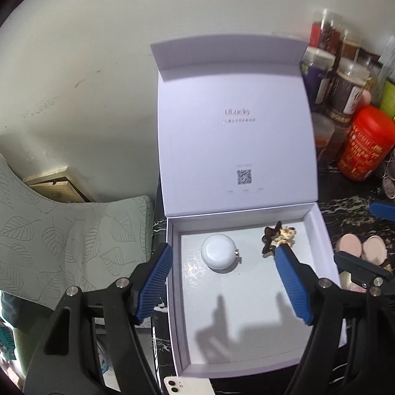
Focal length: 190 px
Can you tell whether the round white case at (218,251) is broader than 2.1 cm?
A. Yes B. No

A

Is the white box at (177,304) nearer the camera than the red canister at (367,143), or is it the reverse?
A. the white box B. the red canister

A

